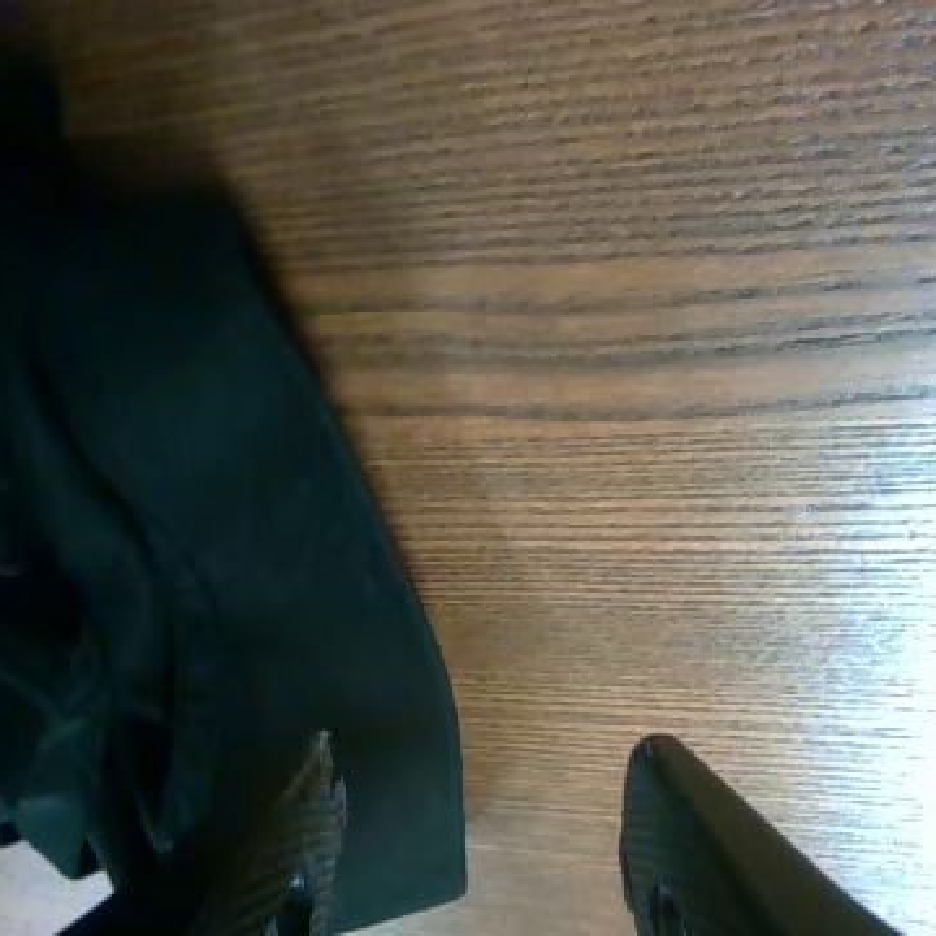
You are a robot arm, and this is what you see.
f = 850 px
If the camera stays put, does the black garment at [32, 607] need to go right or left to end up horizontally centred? right
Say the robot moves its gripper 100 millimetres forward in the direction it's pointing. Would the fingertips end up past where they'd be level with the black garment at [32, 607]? Yes
